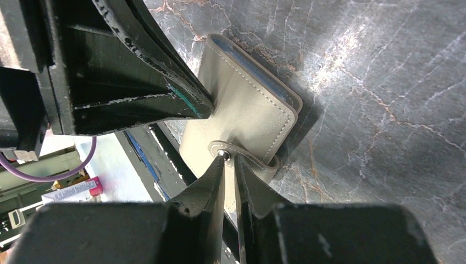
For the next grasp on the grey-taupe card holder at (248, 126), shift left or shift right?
I'm going with right.
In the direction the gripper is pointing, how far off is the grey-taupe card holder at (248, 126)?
I'd say 1.0cm.
